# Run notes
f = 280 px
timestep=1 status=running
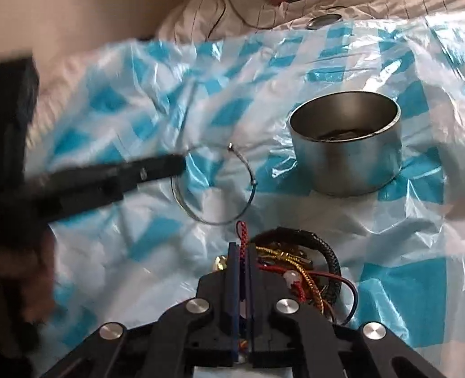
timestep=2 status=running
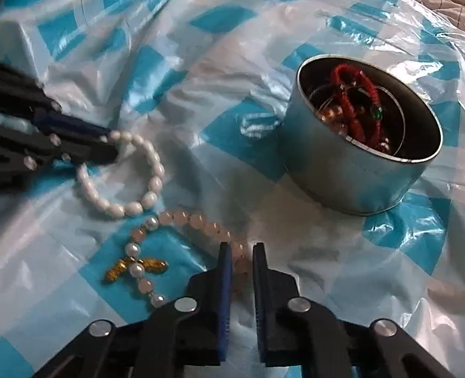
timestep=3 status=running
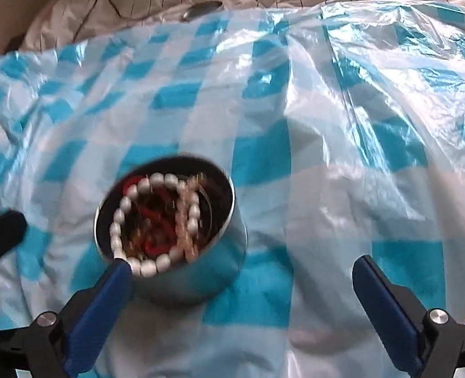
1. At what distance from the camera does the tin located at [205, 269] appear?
150 millimeters.
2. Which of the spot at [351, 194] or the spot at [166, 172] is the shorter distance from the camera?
The spot at [351, 194].
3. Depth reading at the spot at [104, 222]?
178 millimeters.
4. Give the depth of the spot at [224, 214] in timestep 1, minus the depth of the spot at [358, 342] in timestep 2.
183 millimeters.
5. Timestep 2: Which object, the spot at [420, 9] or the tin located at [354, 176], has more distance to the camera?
The spot at [420, 9].
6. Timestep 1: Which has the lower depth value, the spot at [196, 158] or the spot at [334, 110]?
The spot at [334, 110].
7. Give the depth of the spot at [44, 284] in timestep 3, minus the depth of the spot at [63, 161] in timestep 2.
51 millimeters.
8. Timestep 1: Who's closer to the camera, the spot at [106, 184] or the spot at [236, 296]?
The spot at [236, 296].
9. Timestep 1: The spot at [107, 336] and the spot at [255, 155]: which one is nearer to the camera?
The spot at [107, 336].
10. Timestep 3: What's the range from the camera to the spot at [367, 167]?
180 millimeters.
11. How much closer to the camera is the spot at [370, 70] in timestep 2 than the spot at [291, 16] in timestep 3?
267 millimeters.
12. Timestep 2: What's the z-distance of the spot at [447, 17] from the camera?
371 millimeters.
